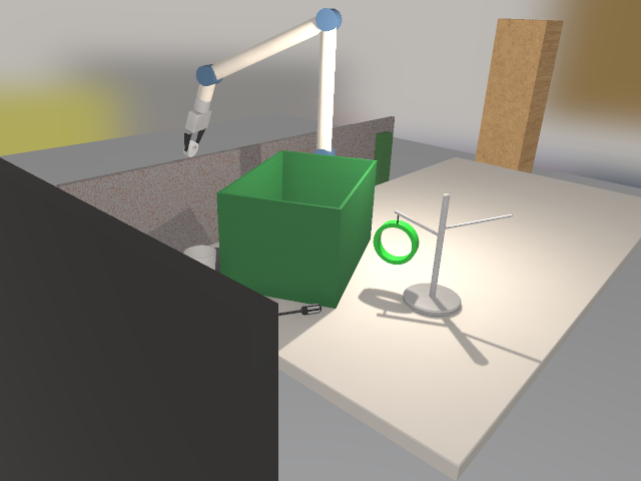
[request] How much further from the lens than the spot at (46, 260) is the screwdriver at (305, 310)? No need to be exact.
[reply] 23 inches
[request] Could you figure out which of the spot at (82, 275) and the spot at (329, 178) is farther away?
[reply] The spot at (329, 178)
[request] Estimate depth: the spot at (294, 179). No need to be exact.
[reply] 54 inches
